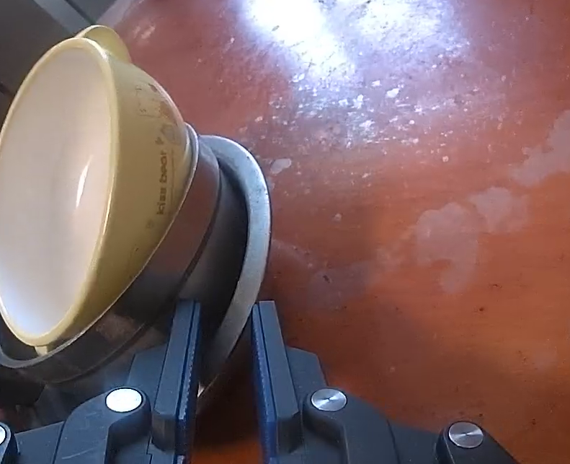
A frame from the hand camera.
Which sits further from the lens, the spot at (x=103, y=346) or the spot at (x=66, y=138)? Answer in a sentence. Of the pair the spot at (x=66, y=138) and the spot at (x=103, y=346), the one farther out is the spot at (x=66, y=138).
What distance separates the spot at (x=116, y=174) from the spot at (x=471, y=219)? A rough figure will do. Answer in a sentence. Taking depth into account, the spot at (x=116, y=174) and the spot at (x=471, y=219) are 12 cm apart.
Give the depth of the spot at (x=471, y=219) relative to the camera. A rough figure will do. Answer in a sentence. From the lens, the spot at (x=471, y=219) is about 15 cm away.
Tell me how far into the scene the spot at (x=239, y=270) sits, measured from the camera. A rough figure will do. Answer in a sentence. Measured from the camera, the spot at (x=239, y=270) is 14 cm away.
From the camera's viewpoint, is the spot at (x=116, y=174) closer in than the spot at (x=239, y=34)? Yes.
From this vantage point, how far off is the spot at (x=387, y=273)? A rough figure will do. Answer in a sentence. The spot at (x=387, y=273) lies at roughly 16 cm from the camera.
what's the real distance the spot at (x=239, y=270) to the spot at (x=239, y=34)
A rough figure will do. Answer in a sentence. The estimated distance from the spot at (x=239, y=34) to the spot at (x=239, y=270) is 26 cm.
